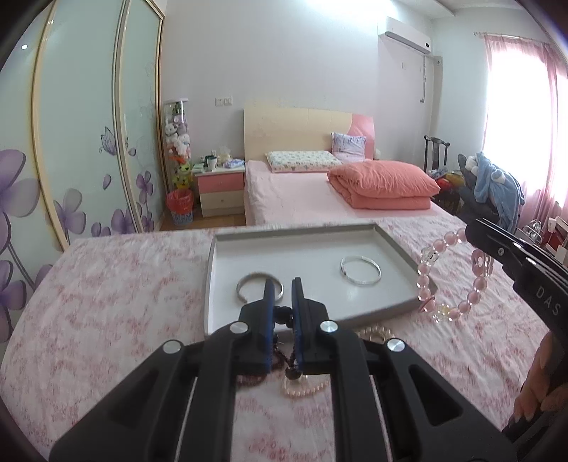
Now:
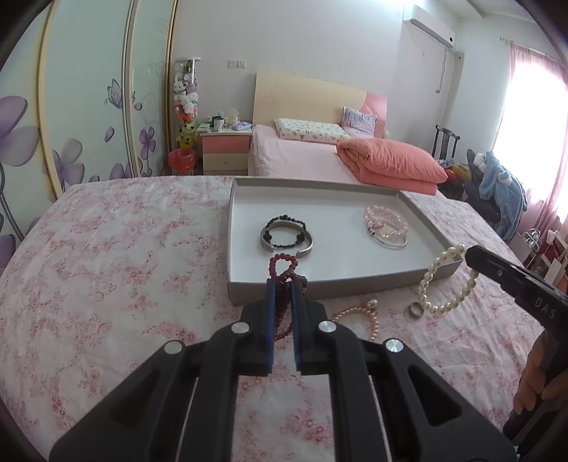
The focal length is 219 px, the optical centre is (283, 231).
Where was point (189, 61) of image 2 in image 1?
[177, 103]
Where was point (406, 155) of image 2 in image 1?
[395, 174]
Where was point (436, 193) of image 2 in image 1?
[430, 206]
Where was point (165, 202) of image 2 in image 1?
[157, 259]
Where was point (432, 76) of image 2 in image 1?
[414, 86]
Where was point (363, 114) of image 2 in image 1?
[351, 137]
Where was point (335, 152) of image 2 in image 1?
[327, 180]
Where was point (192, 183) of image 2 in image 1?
[180, 239]
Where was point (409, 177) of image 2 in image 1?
[400, 196]
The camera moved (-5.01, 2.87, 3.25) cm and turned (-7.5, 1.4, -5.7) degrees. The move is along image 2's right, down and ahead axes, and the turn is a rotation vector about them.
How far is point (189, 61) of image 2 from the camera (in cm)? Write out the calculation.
Same point in image 1: (177, 103)
Lens distortion: too large to triangulate
Depth by eye ≈ 137.5 cm
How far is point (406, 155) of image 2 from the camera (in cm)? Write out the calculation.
Same point in image 1: (395, 174)
Lens distortion: too large to triangulate
Depth by eye ≈ 117.9 cm
